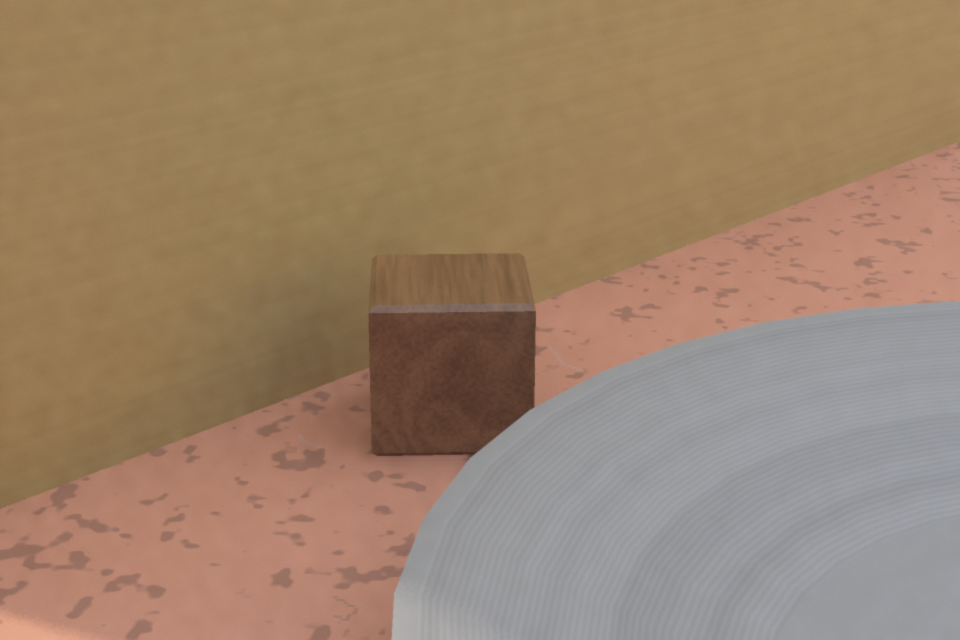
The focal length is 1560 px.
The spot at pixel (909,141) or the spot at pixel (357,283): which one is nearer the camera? The spot at pixel (357,283).
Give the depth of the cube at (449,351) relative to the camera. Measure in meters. Around 0.279 m.
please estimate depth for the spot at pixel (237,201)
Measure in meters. Around 0.288 m.
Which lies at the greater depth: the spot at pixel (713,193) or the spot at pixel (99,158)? The spot at pixel (713,193).
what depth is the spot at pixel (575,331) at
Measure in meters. Around 0.345 m.
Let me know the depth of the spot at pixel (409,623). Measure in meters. Around 0.194 m.
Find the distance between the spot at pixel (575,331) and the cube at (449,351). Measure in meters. Around 0.071 m.
